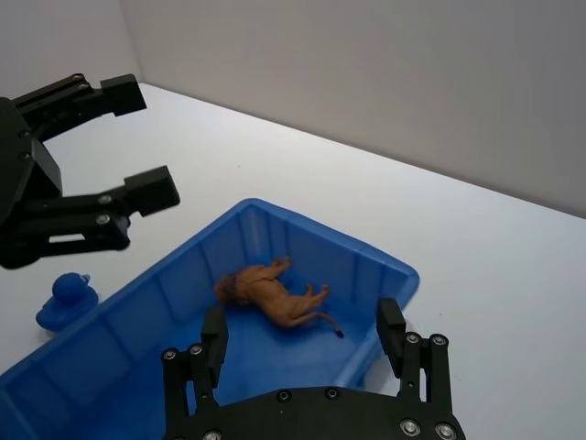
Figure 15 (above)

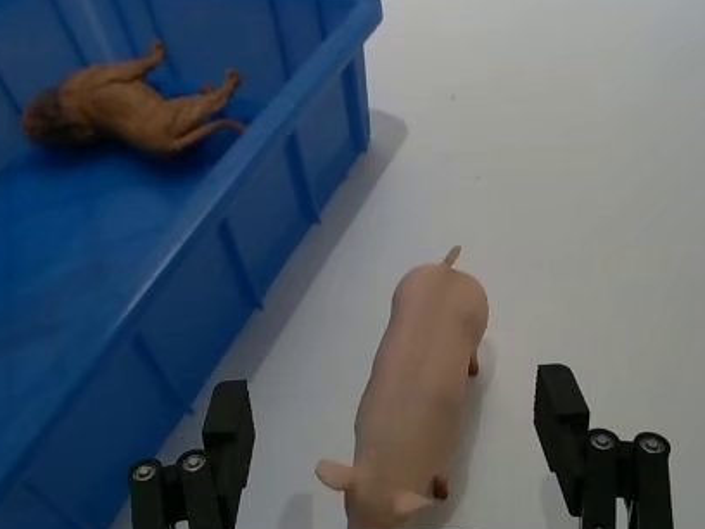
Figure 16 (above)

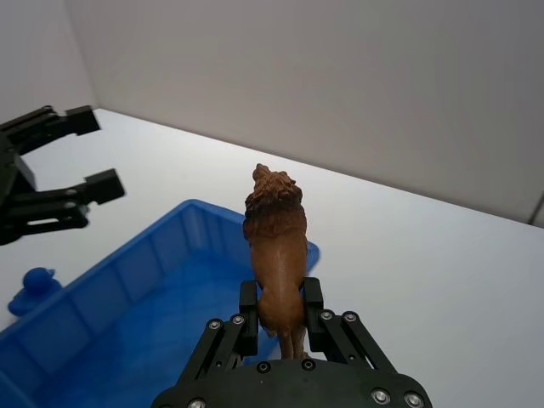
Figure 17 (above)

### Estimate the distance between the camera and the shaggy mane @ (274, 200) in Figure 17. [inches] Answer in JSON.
{"value_in": 6.7}

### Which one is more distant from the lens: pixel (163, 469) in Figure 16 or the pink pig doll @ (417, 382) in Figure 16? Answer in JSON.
{"value": "pink pig doll @ (417, 382) in Figure 16"}

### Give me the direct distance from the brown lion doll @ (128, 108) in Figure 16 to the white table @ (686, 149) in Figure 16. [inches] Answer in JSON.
{"value_in": 10.0}

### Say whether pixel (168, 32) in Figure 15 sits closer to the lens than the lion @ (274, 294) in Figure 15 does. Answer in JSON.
{"value": false}

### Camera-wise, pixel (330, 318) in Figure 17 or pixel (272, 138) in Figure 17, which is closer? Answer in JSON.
{"value": "pixel (330, 318) in Figure 17"}

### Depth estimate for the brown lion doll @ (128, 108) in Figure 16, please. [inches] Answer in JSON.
{"value_in": 12.0}

